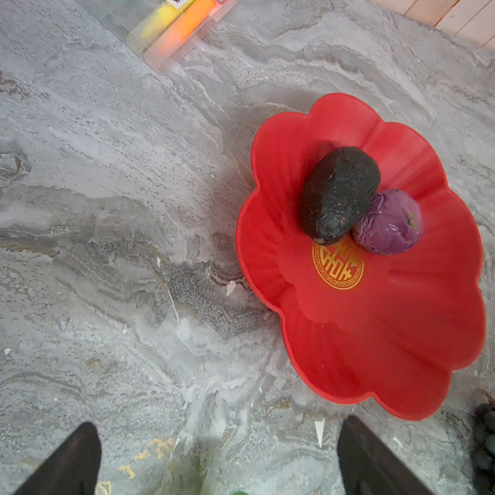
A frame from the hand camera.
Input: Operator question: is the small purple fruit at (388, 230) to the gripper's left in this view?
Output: no
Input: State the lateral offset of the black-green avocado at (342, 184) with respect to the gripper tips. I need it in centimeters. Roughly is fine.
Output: That's 10cm to the right.
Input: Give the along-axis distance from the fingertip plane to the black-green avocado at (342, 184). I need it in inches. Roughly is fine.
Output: The black-green avocado at (342, 184) is 7in ahead.
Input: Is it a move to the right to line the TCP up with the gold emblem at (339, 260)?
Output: yes
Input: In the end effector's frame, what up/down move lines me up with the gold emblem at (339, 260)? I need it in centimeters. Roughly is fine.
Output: It's 5cm down.
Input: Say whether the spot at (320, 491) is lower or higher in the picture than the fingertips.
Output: The spot at (320, 491) is lower in the picture.
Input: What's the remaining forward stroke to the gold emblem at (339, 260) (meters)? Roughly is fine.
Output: I'd say 0.20m.
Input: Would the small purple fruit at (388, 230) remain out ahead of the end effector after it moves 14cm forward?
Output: yes
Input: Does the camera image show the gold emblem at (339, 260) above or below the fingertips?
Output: In the camera image, the gold emblem at (339, 260) is above the fingertips.
